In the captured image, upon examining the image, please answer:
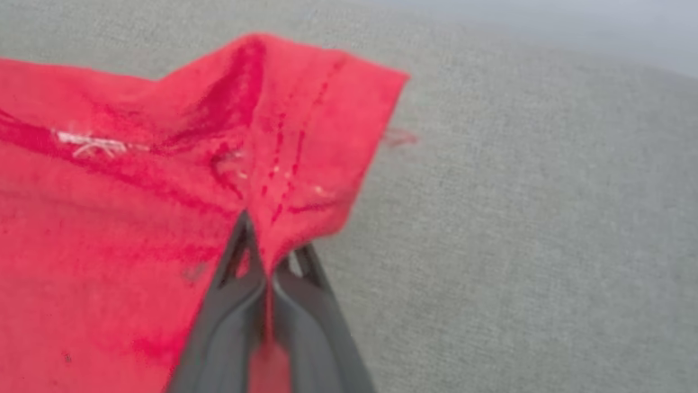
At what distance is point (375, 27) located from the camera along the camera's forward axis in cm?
33.7

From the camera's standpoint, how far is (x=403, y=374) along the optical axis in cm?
23.3

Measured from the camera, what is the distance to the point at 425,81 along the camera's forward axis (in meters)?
0.32

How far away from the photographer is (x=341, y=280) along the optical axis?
245mm

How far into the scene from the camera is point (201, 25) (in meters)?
0.31

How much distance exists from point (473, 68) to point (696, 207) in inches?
6.27

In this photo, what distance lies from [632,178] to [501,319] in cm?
13.3

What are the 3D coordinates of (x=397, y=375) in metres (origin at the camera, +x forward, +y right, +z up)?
(0.232, 0.024, -0.091)

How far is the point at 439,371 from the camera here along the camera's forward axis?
0.24 metres

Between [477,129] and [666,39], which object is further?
[666,39]

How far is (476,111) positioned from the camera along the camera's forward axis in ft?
1.02

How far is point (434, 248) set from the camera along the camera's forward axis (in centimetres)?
26.2

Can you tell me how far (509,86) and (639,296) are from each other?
0.492ft

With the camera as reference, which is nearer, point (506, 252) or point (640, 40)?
point (506, 252)

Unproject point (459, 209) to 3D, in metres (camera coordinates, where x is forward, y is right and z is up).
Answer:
(0.275, 0.063, -0.007)

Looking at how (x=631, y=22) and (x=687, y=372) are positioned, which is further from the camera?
(x=631, y=22)

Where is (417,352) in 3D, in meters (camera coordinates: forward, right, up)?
(0.238, 0.035, -0.081)

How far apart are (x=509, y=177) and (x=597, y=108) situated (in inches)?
3.67

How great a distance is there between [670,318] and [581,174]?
9.2 cm

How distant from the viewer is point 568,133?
12.33 inches

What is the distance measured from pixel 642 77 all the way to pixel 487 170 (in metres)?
0.16
